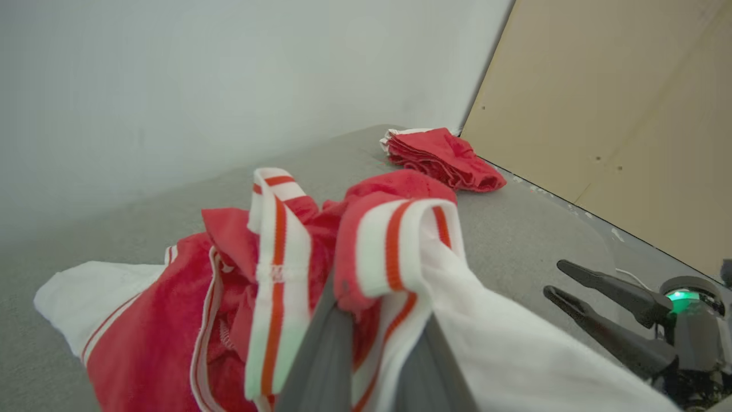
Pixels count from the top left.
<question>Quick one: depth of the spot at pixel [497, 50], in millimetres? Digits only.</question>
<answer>1217</answer>
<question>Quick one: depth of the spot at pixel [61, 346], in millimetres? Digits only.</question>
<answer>174</answer>
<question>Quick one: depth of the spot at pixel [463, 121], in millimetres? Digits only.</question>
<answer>1386</answer>
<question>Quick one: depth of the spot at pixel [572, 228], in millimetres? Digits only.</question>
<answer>453</answer>
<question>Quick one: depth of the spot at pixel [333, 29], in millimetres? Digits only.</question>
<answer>563</answer>
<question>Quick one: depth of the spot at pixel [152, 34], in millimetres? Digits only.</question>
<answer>357</answer>
